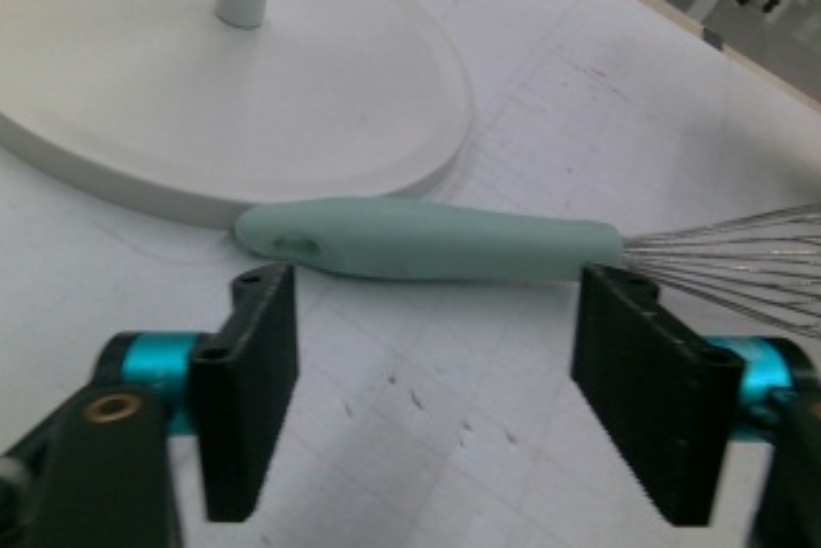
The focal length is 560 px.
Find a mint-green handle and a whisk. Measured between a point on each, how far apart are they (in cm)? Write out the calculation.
Mint-green handle: at (369, 236), depth ≈ 16.6 cm
Whisk: at (806, 267), depth ≈ 29.1 cm
Difference across the image ≈ 22.8 cm
Depth difference = 29.1 − 16.6 = 12.5 cm
Straight-line distance = √(difference across the image² + depth difference²) = √(22.8² + 12.5²) = 26.0 cm
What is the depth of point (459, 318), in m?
0.184
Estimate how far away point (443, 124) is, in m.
0.228
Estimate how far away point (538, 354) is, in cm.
18.7
